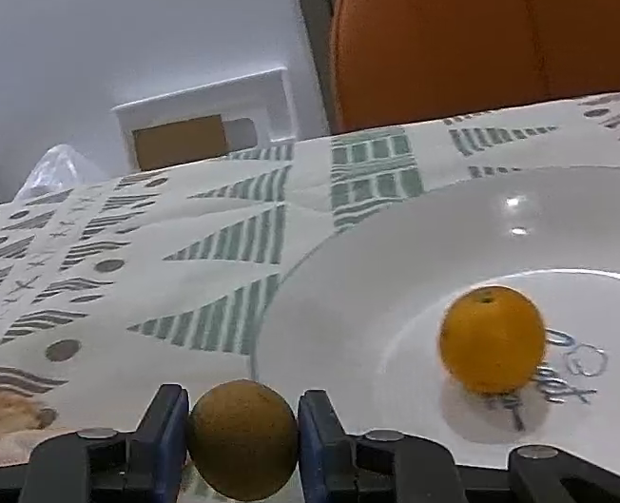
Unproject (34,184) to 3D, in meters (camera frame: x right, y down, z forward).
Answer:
(-0.700, -0.169, 1.714)

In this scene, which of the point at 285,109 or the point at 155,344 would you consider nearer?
the point at 155,344

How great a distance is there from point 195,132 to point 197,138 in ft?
0.051

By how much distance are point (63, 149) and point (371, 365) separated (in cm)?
164.8

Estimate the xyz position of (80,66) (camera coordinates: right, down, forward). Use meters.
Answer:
(-0.606, -0.495, 1.778)

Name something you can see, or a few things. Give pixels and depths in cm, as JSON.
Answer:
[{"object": "brownish-green round fruit", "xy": [242, 440], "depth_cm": 12.0}]

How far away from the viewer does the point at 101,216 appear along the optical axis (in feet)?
1.671

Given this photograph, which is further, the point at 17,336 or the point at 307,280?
the point at 17,336

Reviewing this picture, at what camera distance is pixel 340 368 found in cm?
26.5

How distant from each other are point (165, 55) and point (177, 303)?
151.3 cm

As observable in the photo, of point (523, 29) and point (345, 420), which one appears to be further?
point (523, 29)

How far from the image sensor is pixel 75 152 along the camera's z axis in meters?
1.776

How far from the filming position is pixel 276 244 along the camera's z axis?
400mm

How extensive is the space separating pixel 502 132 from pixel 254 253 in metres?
0.207

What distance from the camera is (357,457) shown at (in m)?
0.101

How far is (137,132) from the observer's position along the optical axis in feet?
5.910

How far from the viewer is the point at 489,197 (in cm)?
32.2

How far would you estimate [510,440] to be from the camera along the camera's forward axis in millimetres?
226
